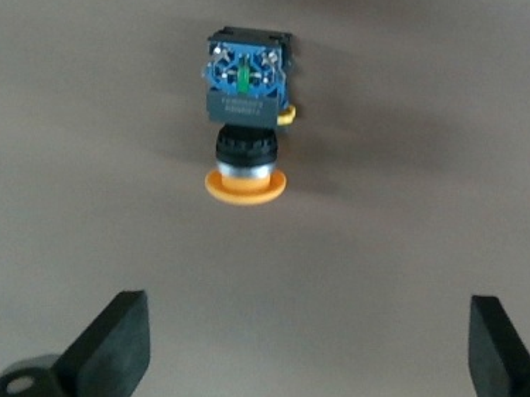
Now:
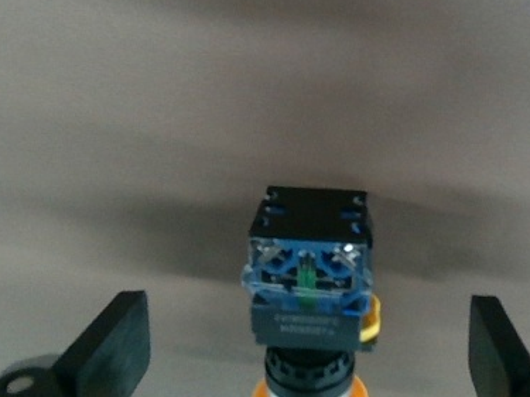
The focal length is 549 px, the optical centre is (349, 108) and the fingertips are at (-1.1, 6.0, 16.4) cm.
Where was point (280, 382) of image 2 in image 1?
[225, 152]
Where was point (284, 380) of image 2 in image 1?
[227, 150]
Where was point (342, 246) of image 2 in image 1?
[267, 51]
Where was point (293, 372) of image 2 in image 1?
[233, 144]
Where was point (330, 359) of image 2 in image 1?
[258, 137]
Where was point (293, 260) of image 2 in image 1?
[235, 60]
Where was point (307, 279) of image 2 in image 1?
[243, 74]
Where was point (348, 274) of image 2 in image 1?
[269, 72]
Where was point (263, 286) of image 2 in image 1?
[215, 77]
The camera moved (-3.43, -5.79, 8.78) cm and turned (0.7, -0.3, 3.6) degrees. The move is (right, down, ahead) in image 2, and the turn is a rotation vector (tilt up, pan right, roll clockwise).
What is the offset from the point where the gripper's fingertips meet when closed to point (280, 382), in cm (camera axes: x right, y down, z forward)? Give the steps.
In image 1: (225, 152)
Lens distortion: small
Without the rotation = (225, 152) rotated by (-0.7, 0.3, -3.6) degrees = (231, 166)
Shift in y = 166 − 382 = -216 px
Pixels from centre = 166 − 108 = 58 px
Depth = (focal length × move down − pixels from centre × move ahead) / shift = (549 × (-5.79) − 58 × 8.78) / (-216) = (-3178.71 − 509.24) / (-216) = -3687.95 / (-216) = 17.1 cm
Right of the camera = (x − centre x) × depth / focal length = (280 − 349) × 17.1 / 549 = -2.1 cm
Down from the camera = (y − centre y) × depth / focal length = (382 − 108) × 17.1 / 549 = 8.5 cm
From the fingertips = (right, down, depth) − fingertips = (-2.1, 8.5, 17.1) − (-1.1, 6.0, 16.4) = (-1.0, 2.5, 0.7) cm
Between the fingers? no
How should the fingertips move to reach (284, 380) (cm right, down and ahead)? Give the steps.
In image 1: (227, 150)
Lens distortion: small
Without the rotation = (227, 150) rotated by (-0.7, 0.3, -3.6) degrees = (233, 164)
Shift in y = 164 − 380 = -216 px
Pixels from centre = 164 − 108 = 56 px
Depth = (focal length × move down − pixels from centre × move ahead) / shift = (549 × (-5.79) − 56 × 8.78) / (-216) = (-3178.71 − 491.68) / (-216) = -3670.39 / (-216) = 17.0 cm
Right of the camera = (x − centre x) × depth / focal length = (284 − 349) × 17.0 / 549 = -2.0 cm
Down from the camera = (y − centre y) × depth / focal length = (380 − 108) × 17.0 / 549 = 8.4 cm
From the fingertips = (right, down, depth) − fingertips = (-2.0, 8.4, 17.0) − (-1.1, 6.0, 16.4) = (-0.9, 2.4, 0.6) cm
Between the fingers? no
